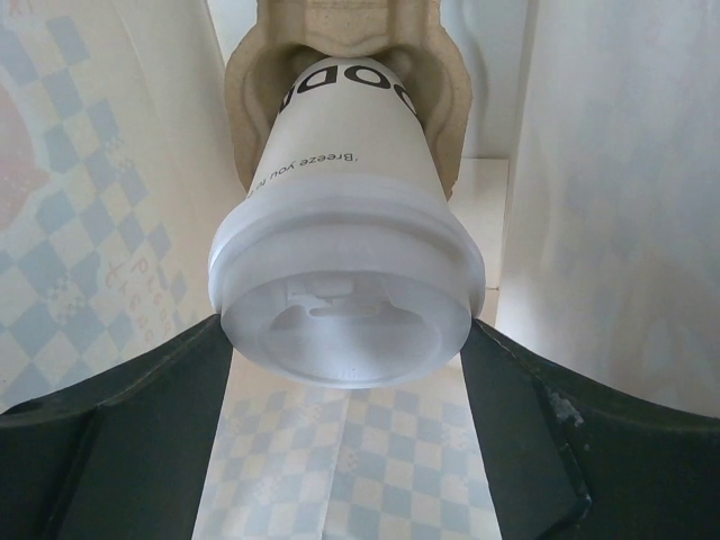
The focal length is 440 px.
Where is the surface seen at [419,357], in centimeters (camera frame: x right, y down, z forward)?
(2.1, 2.6, 13.9)

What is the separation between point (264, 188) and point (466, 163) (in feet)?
0.511

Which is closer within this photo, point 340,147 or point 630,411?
point 630,411

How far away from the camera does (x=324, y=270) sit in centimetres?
10.7

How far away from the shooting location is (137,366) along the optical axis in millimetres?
97

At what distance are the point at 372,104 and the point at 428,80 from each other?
1.84 inches

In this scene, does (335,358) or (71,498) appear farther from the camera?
(335,358)

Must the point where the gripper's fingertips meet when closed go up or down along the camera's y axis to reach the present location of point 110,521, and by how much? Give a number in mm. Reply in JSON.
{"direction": "down", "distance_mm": 25}

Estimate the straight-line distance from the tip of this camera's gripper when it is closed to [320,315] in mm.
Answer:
25

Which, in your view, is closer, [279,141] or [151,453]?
[151,453]

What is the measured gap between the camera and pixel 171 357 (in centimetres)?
10.3

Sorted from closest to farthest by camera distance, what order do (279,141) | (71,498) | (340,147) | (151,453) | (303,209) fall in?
(71,498) → (151,453) → (303,209) → (340,147) → (279,141)

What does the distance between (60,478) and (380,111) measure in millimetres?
132

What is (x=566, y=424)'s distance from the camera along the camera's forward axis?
78 mm

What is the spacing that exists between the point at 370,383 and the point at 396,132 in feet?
0.275

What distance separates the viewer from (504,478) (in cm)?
10.7

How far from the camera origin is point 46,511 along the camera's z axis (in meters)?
0.062

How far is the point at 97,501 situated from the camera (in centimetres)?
7.1

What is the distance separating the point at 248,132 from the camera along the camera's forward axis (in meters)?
0.199

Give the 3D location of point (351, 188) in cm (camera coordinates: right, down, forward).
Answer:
(0.0, -2.1, 11.0)

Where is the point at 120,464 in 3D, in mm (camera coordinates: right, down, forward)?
(-41, 34, 77)

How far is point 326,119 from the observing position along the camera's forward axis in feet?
0.474

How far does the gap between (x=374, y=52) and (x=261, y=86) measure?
2.05 inches

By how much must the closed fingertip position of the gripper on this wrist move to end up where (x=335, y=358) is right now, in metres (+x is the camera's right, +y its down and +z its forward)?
(-0.004, 0.009, -0.008)

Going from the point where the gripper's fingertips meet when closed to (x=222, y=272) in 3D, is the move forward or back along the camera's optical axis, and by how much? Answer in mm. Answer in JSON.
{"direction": "back", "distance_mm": 28}

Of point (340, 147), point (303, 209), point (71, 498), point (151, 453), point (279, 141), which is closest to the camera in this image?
point (71, 498)
